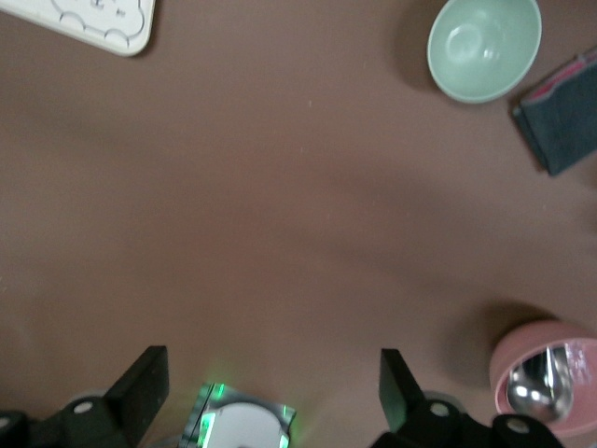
Input: Is the gripper more to the left than the green bowl at (482, 47) is?
Output: Yep.
Input: I'd like to know the vertical offset, gripper frame, from my fingers' line to the green bowl at (482, 47).
Output: Up 24.3 centimeters.
